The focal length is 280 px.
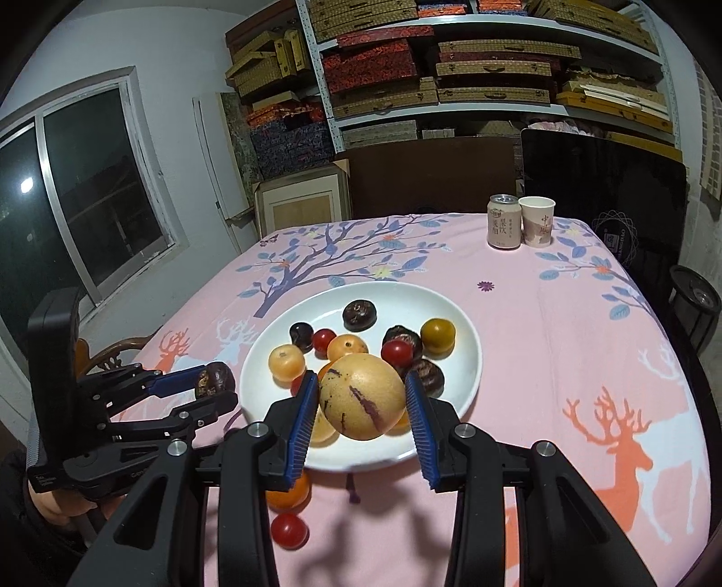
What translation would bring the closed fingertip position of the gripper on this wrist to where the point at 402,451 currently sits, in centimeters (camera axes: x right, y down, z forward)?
(2.9, 7.3, 6.4)

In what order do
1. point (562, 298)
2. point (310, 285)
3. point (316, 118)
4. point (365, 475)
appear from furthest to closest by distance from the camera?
point (316, 118) → point (310, 285) → point (562, 298) → point (365, 475)

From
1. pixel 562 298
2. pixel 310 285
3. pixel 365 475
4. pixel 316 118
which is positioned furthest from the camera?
pixel 316 118

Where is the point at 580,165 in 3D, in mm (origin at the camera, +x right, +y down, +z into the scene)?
(928, -612, 795)

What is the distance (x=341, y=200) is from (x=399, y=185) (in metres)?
0.312

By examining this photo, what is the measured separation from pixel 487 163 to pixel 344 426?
1.316m

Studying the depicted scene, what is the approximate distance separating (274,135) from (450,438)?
1.832m

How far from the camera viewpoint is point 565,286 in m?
0.332

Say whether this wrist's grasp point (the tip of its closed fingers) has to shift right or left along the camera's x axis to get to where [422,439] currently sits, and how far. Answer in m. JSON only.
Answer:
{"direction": "right", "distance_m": 0.018}

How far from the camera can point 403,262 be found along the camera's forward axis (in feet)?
1.588

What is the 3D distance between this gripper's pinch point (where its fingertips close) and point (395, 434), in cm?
12.5

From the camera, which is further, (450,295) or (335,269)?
(335,269)

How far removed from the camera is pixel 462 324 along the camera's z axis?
0.942 ft

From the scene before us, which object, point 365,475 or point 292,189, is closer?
point 365,475

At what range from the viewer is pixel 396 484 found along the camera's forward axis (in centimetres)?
19.5

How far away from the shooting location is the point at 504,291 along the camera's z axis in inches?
14.26

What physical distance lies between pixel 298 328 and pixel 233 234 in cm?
148.6

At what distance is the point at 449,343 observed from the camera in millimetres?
276

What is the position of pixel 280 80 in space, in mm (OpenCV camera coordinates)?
(-491, -1345, 1177)

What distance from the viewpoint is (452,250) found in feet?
1.591

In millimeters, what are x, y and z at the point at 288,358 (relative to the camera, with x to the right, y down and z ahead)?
(-80, 53, 287)

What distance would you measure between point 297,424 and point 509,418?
0.214 metres

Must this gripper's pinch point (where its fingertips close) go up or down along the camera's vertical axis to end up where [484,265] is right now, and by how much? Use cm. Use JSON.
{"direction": "up", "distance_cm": 10.8}

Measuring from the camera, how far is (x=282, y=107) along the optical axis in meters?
1.365

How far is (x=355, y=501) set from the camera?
7.44 inches

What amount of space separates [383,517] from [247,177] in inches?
73.07

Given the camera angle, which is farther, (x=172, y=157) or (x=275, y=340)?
(x=172, y=157)
